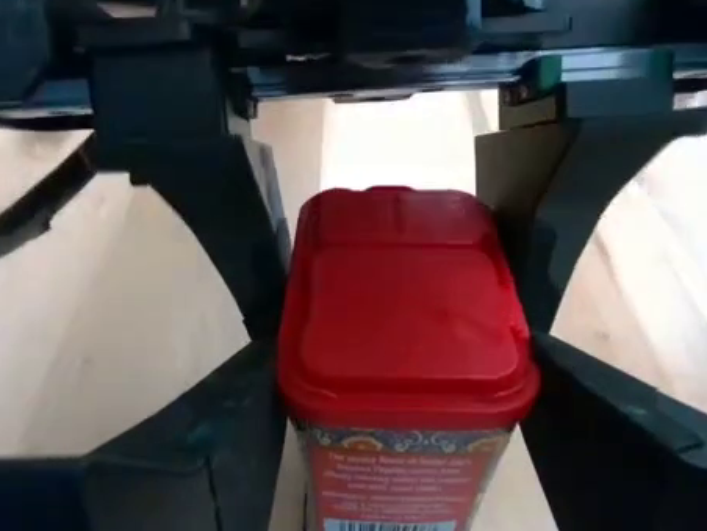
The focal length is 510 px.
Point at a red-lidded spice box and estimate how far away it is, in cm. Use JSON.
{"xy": [407, 373], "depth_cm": 8.0}
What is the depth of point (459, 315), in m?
0.088
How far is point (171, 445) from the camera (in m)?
0.062
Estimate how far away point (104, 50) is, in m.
0.081
